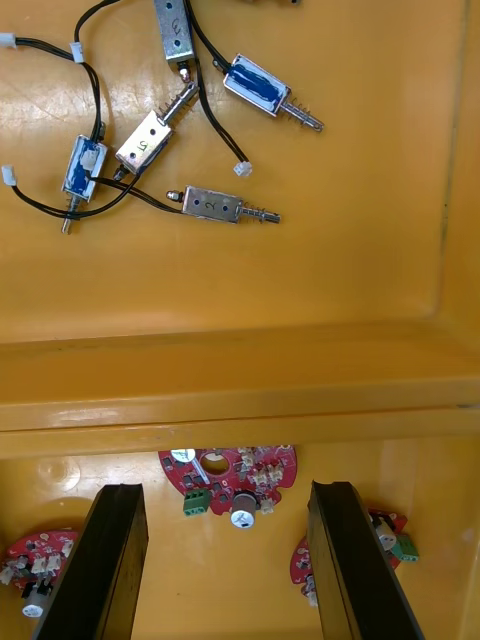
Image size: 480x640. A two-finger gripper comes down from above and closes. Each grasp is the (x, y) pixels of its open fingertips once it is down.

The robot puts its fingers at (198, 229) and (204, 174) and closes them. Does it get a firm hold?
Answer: Yes

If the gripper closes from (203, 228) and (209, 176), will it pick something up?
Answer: Yes

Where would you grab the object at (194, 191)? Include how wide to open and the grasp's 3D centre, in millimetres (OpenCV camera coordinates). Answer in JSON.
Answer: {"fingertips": [[184, 162], [233, 249]], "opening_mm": 53, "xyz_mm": [-11, -56, 214]}

